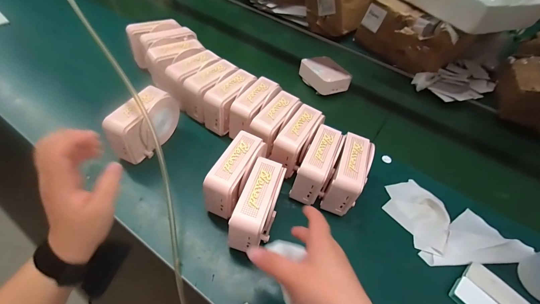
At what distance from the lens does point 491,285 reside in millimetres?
411

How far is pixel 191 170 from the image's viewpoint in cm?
55.2

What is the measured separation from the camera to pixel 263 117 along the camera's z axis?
1.580ft

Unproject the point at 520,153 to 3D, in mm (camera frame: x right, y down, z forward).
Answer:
(600, 4, 640)

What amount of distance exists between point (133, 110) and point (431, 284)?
569 mm

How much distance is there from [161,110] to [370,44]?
2.352ft

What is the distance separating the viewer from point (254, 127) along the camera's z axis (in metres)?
0.479

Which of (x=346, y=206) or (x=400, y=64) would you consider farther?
(x=400, y=64)

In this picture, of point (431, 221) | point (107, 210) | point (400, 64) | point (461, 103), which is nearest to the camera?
point (107, 210)

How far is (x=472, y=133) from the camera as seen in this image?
0.702 m

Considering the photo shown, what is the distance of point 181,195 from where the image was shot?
1.729 feet

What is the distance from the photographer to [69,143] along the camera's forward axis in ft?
0.941

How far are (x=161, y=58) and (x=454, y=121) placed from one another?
759mm

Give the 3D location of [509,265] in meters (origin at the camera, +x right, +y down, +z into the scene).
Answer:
(0.404, 0.191, 0.451)

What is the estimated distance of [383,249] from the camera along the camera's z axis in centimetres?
45.4

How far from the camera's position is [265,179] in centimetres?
39.9

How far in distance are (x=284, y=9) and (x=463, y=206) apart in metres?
0.847

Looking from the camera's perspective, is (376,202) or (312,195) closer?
(312,195)

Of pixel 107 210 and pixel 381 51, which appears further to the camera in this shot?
pixel 381 51

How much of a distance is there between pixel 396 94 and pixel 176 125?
0.619m

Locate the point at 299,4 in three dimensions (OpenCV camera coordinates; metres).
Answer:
(0.106, -0.532, 0.965)

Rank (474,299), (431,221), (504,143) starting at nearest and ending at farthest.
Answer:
(474,299)
(431,221)
(504,143)

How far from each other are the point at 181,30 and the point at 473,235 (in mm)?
741
